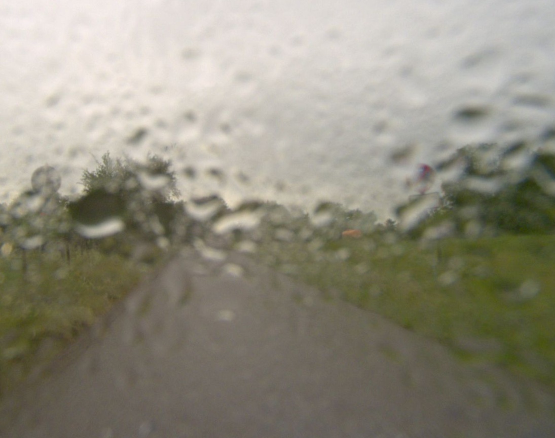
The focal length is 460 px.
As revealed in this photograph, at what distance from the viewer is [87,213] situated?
101ft

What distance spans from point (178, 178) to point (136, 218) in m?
10.9

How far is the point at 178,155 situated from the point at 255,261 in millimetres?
12741

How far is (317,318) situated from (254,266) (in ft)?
47.3

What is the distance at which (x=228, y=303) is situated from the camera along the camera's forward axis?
10997 mm

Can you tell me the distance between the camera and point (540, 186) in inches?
2603

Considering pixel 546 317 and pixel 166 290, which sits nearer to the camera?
pixel 546 317

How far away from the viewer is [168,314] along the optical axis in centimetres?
943

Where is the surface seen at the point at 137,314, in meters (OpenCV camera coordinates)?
(-3.09, 2.05, 9.40)

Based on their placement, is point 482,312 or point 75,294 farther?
point 75,294

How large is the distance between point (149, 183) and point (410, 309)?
24.2m

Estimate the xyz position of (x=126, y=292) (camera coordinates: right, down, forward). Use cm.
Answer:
(-448, 213, 1270)

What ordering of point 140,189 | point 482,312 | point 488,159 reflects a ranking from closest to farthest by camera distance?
point 482,312, point 140,189, point 488,159

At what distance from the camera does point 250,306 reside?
10.5m

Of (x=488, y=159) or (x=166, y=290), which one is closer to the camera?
(x=166, y=290)

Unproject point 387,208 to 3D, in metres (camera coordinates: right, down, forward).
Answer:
(2.07, -0.19, 10.11)

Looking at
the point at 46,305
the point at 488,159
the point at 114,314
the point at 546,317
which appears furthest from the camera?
the point at 488,159

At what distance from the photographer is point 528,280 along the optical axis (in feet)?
30.5

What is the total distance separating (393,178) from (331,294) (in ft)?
12.5

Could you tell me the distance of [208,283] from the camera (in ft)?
49.6

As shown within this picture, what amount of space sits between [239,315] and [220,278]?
7.85 metres

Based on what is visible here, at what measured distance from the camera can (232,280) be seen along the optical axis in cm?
1592

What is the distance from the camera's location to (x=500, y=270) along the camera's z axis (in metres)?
10.2
